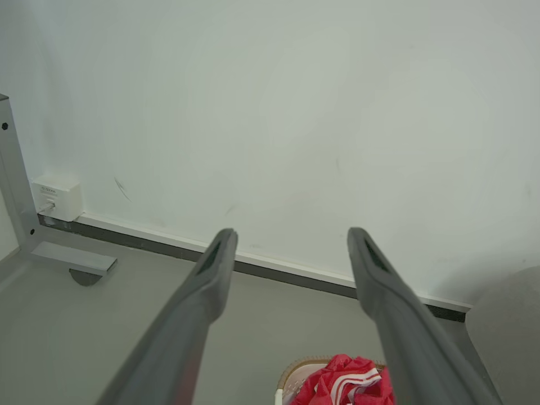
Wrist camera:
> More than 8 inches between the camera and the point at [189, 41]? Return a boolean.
True
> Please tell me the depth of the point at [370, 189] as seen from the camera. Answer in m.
Approximately 0.62 meters.
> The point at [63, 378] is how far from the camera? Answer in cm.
Approximately 47 centimeters.
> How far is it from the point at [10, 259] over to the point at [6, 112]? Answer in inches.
Approximately 12 inches.
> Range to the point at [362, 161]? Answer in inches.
Approximately 23 inches.
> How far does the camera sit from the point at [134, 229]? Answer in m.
Approximately 0.73 meters.
